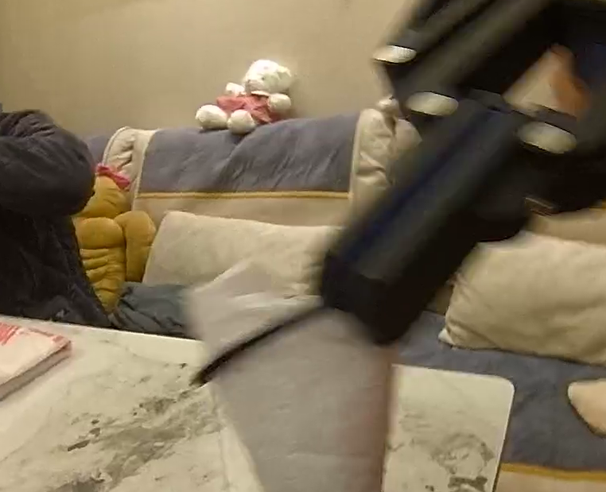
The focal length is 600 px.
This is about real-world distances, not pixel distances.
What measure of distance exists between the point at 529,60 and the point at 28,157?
1012 mm

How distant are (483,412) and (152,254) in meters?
1.279

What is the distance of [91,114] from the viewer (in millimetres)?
2000

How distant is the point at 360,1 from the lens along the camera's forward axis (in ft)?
5.250

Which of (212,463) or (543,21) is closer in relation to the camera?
(543,21)

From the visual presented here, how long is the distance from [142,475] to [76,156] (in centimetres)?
87.4

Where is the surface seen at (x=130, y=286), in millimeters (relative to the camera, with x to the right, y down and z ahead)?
(-409, 87, 1372)

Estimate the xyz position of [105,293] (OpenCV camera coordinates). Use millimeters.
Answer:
(-526, 114, 1521)

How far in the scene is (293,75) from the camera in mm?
1719

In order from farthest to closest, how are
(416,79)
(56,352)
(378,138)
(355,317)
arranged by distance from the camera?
1. (378,138)
2. (56,352)
3. (416,79)
4. (355,317)

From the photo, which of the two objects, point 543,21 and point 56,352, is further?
point 56,352

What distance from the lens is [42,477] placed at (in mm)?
328

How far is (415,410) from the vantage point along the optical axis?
384mm

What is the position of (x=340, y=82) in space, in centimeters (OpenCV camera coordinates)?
(10.3, -47.5, 166.7)

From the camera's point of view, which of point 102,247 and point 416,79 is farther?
point 102,247

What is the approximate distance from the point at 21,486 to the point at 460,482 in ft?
0.871

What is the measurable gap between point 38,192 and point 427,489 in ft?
3.045

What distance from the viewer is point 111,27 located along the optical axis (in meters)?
1.912

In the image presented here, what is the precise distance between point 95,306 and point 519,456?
951mm

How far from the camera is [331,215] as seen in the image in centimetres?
144.2

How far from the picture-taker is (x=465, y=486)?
0.300 m

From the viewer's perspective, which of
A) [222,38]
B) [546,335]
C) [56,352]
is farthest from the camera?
[222,38]

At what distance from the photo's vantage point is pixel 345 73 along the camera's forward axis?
5.440 ft
